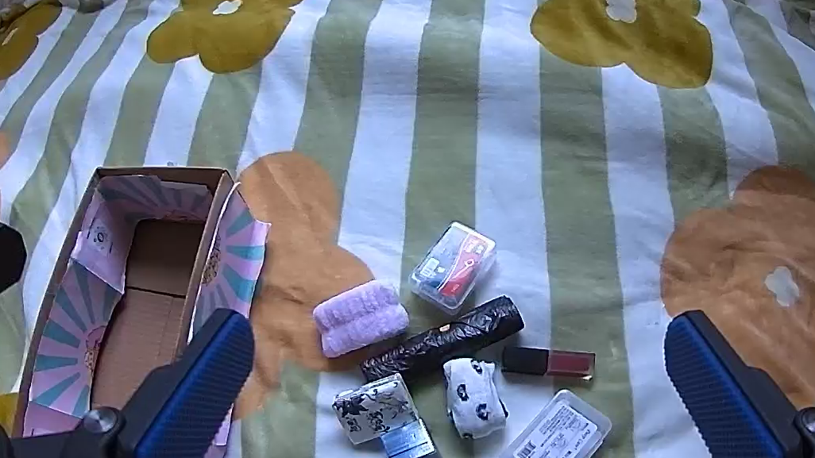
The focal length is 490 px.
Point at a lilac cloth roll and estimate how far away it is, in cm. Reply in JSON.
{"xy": [361, 316], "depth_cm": 40.0}
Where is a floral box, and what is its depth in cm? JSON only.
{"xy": [372, 414], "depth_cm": 36.4}
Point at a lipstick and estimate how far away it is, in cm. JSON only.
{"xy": [548, 363], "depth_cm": 39.9}
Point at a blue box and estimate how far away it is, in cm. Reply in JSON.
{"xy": [412, 449], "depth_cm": 34.2}
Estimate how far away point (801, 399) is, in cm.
34.8
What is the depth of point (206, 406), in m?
0.089
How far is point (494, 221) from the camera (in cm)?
48.9
